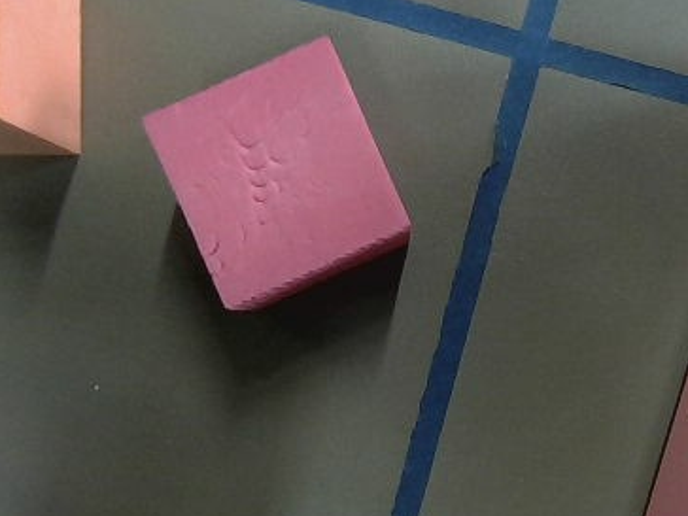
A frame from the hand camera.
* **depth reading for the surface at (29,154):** 12.0 in
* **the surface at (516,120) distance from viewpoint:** 11.8 in
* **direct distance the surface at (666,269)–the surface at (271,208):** 5.5 in
